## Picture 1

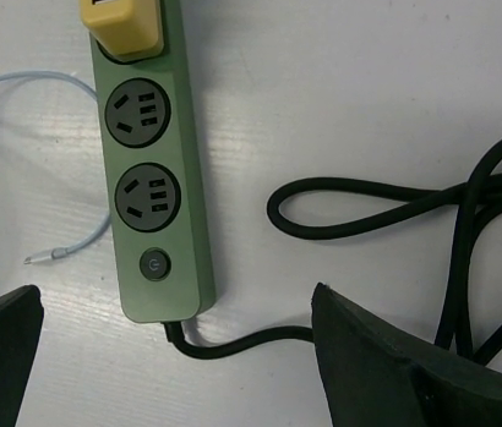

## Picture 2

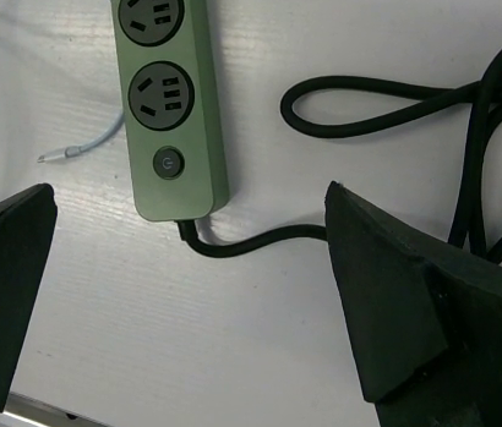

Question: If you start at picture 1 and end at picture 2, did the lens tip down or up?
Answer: down

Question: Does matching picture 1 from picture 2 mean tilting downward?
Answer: no

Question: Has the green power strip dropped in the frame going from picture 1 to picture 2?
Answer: no

